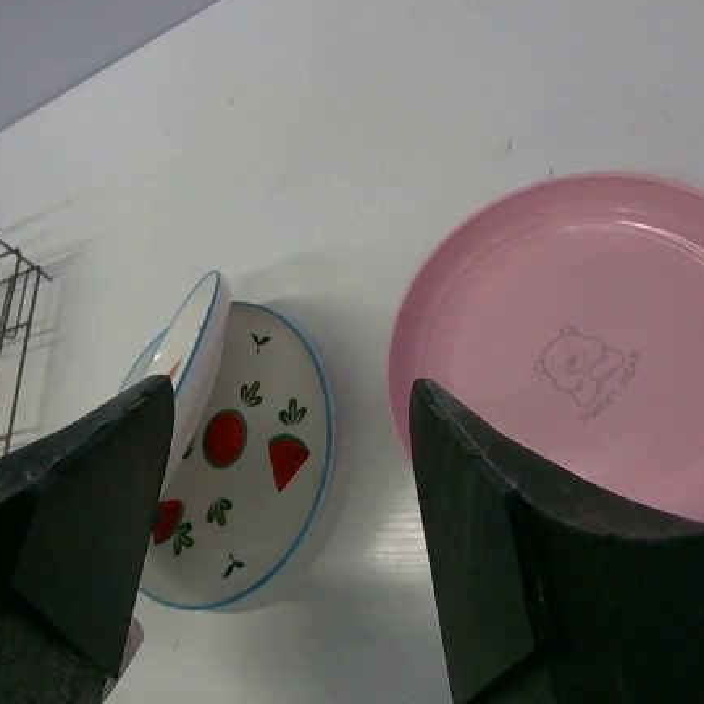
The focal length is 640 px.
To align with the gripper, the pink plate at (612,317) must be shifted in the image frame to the left.
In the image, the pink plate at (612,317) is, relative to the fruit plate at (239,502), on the right.
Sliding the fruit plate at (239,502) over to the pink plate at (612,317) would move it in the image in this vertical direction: up.
